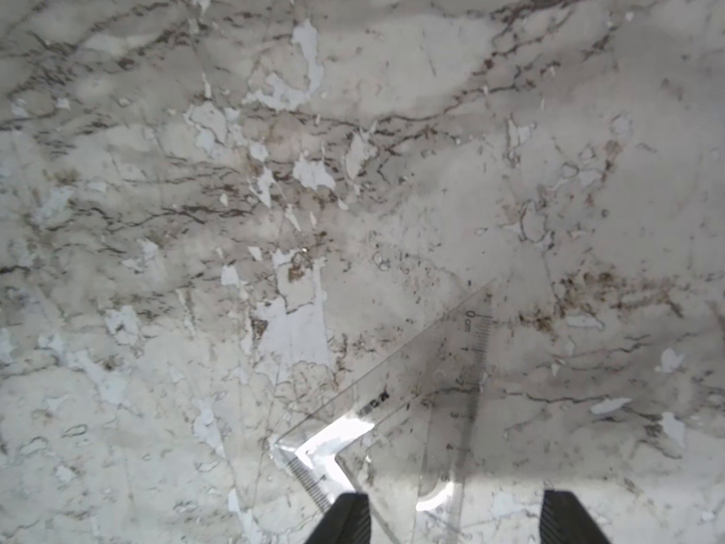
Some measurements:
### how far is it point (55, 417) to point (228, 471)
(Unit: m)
0.060 m

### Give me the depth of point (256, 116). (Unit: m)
0.133 m

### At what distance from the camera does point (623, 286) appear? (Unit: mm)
108 mm

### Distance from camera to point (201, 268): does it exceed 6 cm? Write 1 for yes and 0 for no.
1

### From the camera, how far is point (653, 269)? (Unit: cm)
10.6 cm

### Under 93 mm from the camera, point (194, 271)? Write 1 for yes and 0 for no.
0

